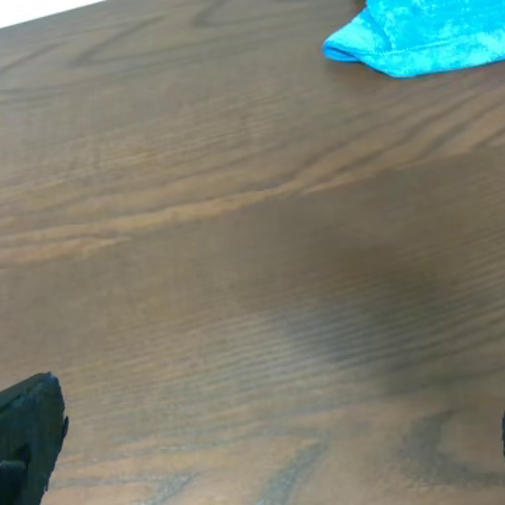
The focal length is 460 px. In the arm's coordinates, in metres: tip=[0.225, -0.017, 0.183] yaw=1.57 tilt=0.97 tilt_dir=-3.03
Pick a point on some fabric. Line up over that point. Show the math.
Fabric: at (415, 37)
Going straight down, the gripper lands at: (337, 481)
Offset right in the picture ~ 0.089 m
Offset up in the picture ~ 0.355 m
Picture right, in the arm's axes = (cos(yaw), sin(yaw)) = (cos(1.57), sin(1.57)) = (0.001, 1.000)
Picture up, in the arm's axes = (-sin(yaw), cos(yaw)) = (-1.000, 0.001)
Move = offset right * picture right + offset up * picture up = 0.089 * (0.001, 1.000) + 0.355 * (-1.000, 0.001) = (-0.355, 0.089) m
Goal = tip + move = (0.225, -0.017) + (-0.355, 0.089) = (-0.130, 0.072) m
Length of the move = sqrt((-0.355)**2 + 0.089**2) = 0.366 m
Lined up before the move (within 0.02 m)? 0.366 >= 0.02, so no
